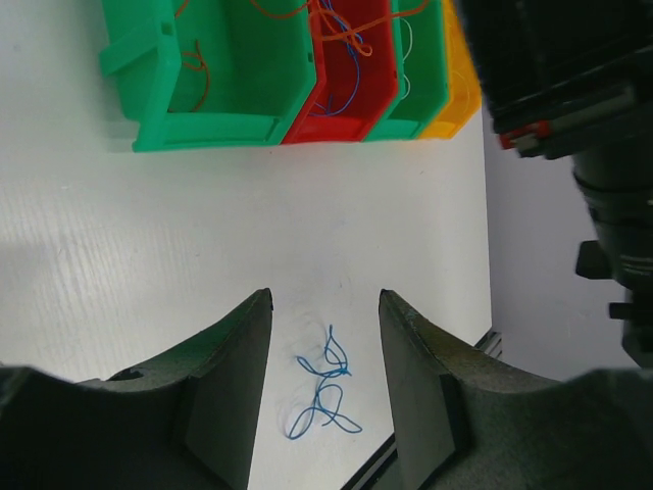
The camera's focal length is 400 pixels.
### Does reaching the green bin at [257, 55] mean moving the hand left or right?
Left

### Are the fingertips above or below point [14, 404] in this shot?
Above

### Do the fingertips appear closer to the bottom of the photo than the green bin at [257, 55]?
Yes

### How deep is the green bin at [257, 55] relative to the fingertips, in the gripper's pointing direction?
About 23.1 cm

